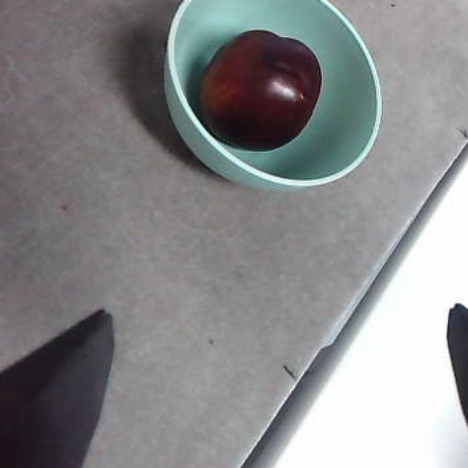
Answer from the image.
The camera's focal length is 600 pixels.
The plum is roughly 6.0 cm across.
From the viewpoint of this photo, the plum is 29.7 cm away.
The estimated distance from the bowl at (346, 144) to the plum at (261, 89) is 6.1 cm.
